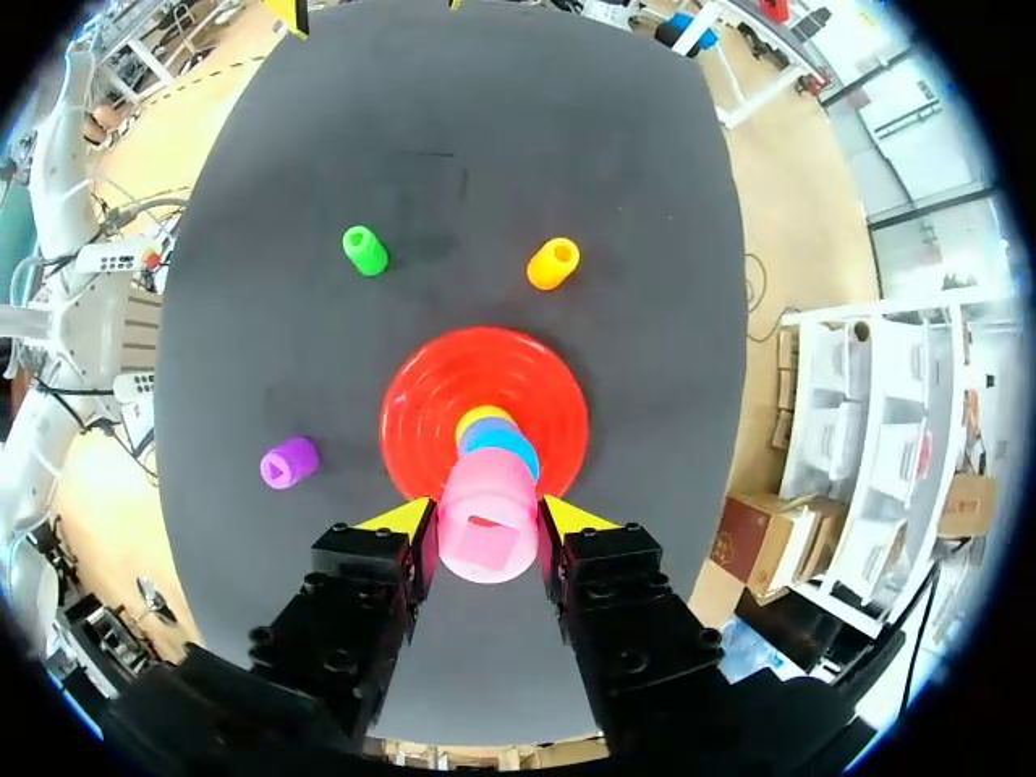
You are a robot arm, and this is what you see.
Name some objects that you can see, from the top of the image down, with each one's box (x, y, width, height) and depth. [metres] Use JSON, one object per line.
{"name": "green plastic cylinder", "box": [342, 225, 46, 52], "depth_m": 0.222}
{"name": "orange plastic cylinder", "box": [526, 238, 54, 53], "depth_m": 0.239}
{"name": "red plate", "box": [380, 327, 209, 172], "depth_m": 0.263}
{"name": "cardboard box", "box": [777, 329, 21, 42], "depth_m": 1.121}
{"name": "cardboard box", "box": [777, 369, 19, 41], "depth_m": 1.120}
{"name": "cardboard box", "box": [771, 410, 22, 40], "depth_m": 1.121}
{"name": "purple plastic cylinder", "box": [261, 437, 58, 53], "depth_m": 0.235}
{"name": "cardboard box", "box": [688, 558, 57, 72], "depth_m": 1.156}

